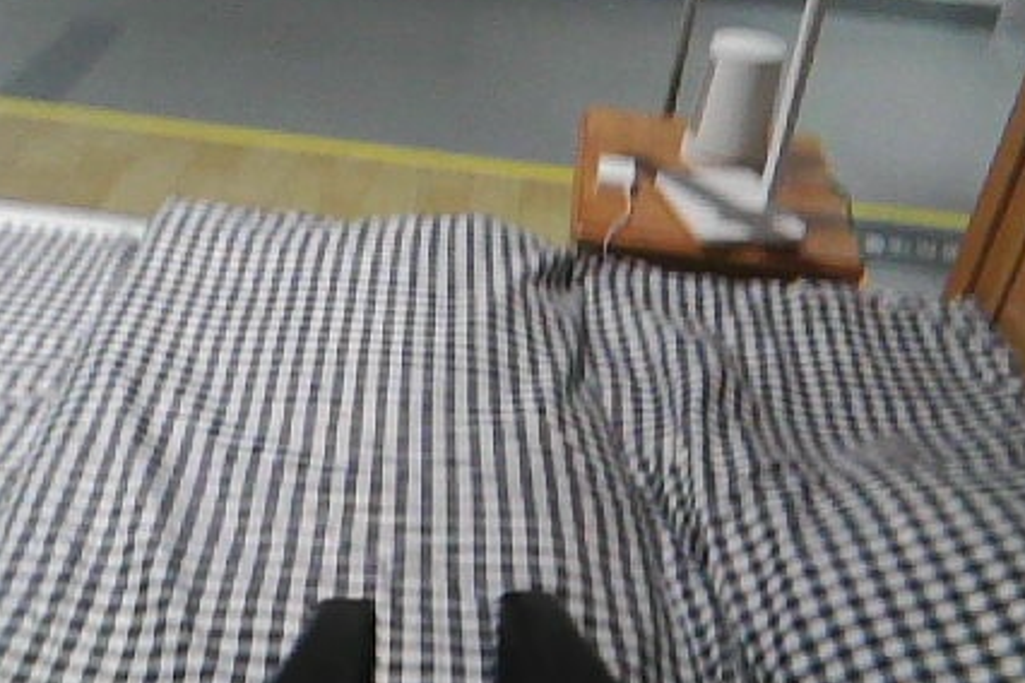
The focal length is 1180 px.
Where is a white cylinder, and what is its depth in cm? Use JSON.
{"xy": [732, 126], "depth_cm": 180.6}
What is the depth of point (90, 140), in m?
2.922
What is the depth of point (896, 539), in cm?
89.0
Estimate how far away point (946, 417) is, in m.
1.231
